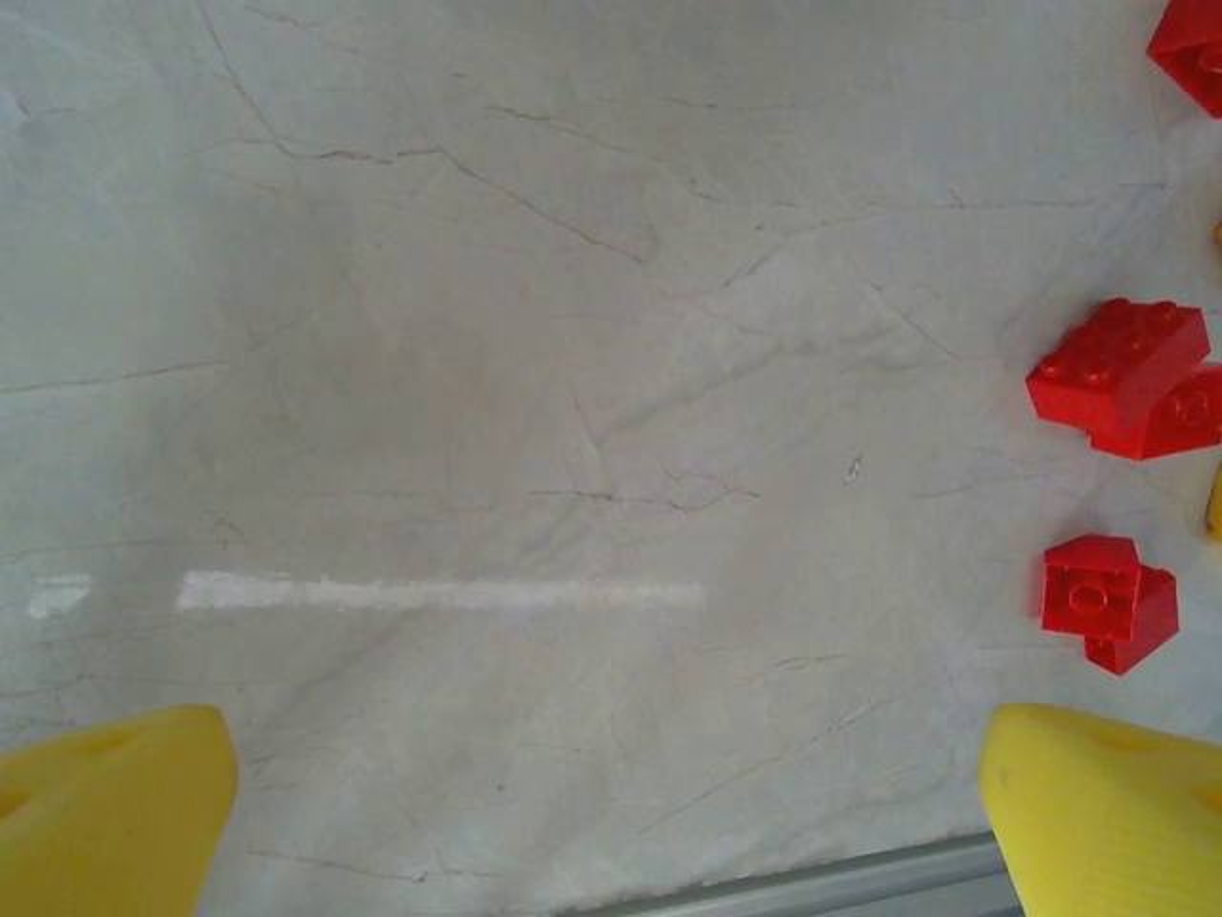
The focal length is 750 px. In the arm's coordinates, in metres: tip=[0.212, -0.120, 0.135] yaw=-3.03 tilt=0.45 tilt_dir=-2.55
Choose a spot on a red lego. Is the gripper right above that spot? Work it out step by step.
Red lego: at (1131, 352)
Going straight down, the gripper lands at: (423, 493)
Error right in the image ≈ 0.233 m
Error up in the image ≈ 0.029 m
Image right, in the arm's axes = (cos(yaw), sin(yaw)) = (cos(-3.03), sin(-3.03)) = (-0.994, -0.111)
Image up, in the arm's axes = (-sin(yaw), cos(yaw)) = (0.111, -0.994)
Move = error right × image right + error up × image up = 0.233 × (-0.994, -0.111) + 0.029 × (0.111, -0.994) = (-0.228, -0.055) m
Goal = tip + move = (0.212, -0.120) + (-0.228, -0.055) = (-0.016, -0.175) m
Distance to move = √((-0.228)² + (-0.055)²) = 0.235 m
Lined up (within 0.02 m)? 0.235 ≥ 0.02, so no
